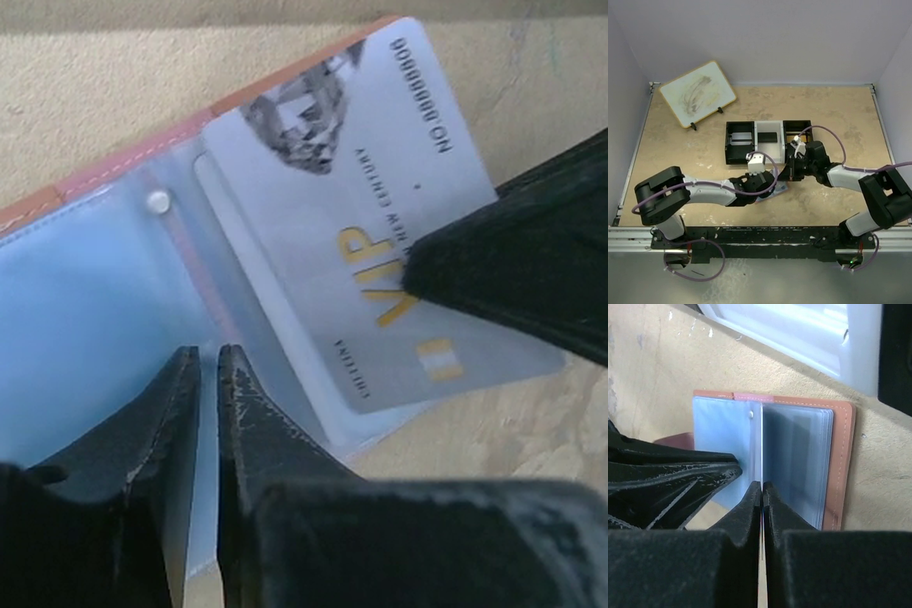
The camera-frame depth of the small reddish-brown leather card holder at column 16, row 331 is 14.2 centimeters.
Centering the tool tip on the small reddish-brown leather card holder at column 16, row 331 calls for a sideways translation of 4.5 centimeters left.
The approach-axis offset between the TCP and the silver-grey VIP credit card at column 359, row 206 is 1.8 centimeters.
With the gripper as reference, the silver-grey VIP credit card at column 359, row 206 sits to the right.
